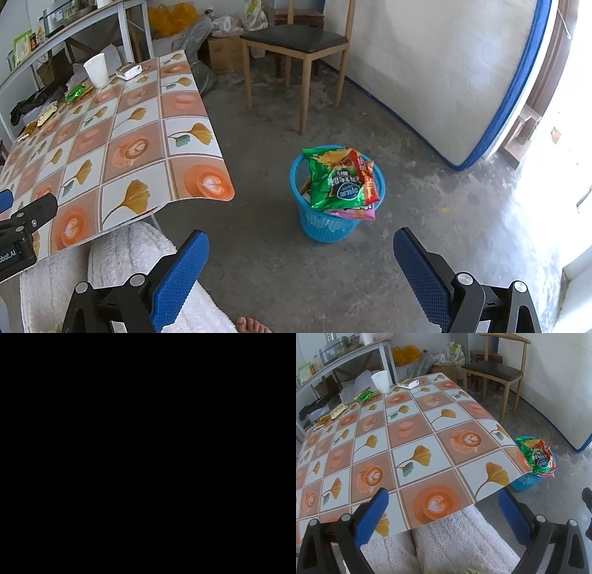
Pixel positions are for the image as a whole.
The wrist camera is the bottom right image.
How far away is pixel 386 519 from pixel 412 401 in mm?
354

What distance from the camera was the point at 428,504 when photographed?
0.191 meters

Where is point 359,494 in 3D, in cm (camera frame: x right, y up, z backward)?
(-15.6, -7.5, -20.6)

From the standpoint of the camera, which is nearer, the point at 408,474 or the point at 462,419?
the point at 408,474

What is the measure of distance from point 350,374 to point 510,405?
6.902ft

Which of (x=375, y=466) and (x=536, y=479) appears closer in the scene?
(x=375, y=466)

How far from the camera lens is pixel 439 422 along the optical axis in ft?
1.032

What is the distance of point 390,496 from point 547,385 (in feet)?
4.680

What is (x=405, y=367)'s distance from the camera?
1406mm

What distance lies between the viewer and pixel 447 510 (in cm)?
18.4

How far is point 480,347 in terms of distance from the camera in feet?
4.420

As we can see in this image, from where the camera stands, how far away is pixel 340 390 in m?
1.131

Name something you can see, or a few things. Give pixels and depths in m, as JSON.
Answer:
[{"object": "small white packet", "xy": [408, 383], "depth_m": 0.467}, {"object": "bench", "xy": [419, 428], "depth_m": 0.311}]

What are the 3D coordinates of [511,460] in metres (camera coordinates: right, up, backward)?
(0.125, -0.014, -0.229)

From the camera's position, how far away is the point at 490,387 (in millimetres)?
1463

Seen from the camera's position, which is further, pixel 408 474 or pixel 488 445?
pixel 488 445

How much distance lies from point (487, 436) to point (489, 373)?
738 millimetres

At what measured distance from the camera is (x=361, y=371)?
139.0 centimetres
